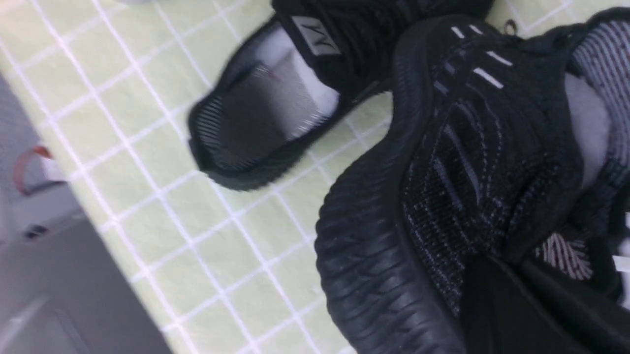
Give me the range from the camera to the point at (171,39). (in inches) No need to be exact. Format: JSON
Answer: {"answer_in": 14}
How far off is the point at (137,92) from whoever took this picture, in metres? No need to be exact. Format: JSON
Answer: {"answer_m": 0.36}
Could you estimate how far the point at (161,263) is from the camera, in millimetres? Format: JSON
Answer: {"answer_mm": 359}
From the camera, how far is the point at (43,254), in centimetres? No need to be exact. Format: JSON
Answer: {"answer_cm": 61}
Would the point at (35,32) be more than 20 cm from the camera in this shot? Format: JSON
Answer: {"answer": true}
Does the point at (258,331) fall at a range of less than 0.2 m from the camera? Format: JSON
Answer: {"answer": false}
